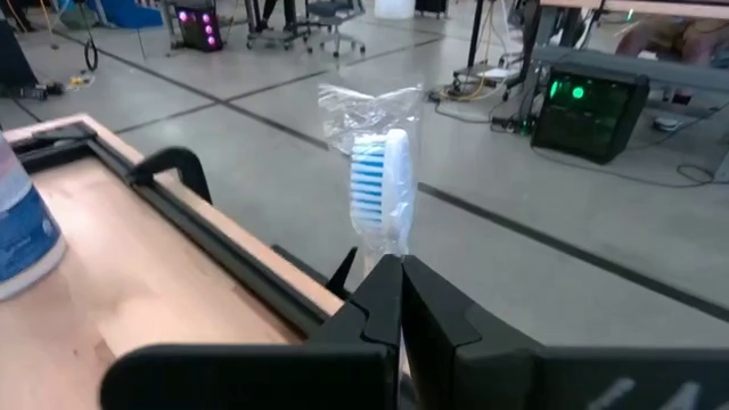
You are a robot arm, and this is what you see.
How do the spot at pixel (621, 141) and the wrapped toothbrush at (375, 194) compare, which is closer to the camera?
the wrapped toothbrush at (375, 194)
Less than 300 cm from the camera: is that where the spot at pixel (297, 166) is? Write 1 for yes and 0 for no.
1
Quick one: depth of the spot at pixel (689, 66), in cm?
199.0 cm
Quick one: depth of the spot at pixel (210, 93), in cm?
315.6 cm
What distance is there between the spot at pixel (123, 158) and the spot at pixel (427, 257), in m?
1.269 m
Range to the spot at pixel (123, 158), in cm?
45.0 cm
